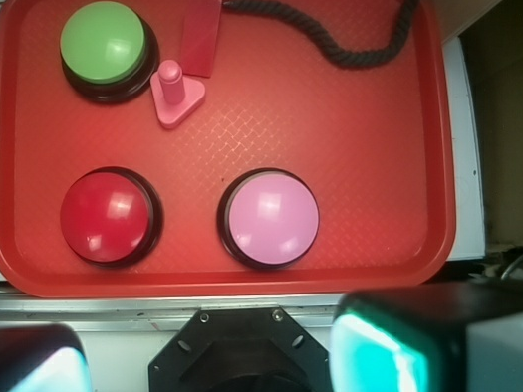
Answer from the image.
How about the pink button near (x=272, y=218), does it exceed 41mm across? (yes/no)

yes

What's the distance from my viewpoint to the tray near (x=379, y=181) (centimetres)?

Roughly 29.4cm.

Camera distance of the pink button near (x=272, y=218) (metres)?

That's 0.257m.

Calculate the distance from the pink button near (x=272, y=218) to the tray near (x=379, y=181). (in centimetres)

It's about 11.6cm.

